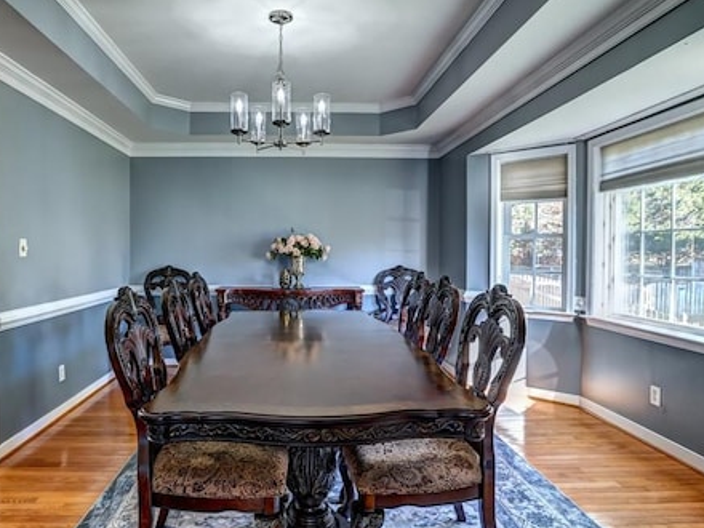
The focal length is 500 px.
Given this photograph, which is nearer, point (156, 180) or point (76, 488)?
point (76, 488)

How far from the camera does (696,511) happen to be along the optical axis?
8.18ft

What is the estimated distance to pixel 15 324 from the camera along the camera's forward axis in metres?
2.89

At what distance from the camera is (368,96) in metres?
4.52

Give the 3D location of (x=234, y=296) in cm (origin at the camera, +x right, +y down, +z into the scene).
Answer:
(-112, 31, 468)

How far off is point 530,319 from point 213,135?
328 centimetres

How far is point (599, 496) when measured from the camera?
8.47 feet

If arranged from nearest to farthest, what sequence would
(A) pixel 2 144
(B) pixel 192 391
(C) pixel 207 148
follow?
(B) pixel 192 391 < (A) pixel 2 144 < (C) pixel 207 148

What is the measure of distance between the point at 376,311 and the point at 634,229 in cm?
222

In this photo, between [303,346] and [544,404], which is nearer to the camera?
[303,346]

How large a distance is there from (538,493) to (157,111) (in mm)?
4027

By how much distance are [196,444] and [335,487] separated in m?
1.09

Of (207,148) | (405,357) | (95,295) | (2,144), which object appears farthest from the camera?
(207,148)

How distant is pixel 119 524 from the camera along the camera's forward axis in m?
2.12

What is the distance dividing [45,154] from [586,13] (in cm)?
332

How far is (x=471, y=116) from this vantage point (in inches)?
164

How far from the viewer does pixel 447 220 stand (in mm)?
5162

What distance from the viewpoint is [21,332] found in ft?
9.81

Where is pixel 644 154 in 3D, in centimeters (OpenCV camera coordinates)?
(189, -72, 344)

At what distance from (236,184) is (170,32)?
84.5 inches

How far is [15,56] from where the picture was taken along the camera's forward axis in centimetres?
266

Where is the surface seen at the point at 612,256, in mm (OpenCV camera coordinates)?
(1896, -55, 3866)

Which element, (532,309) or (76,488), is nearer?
(76,488)
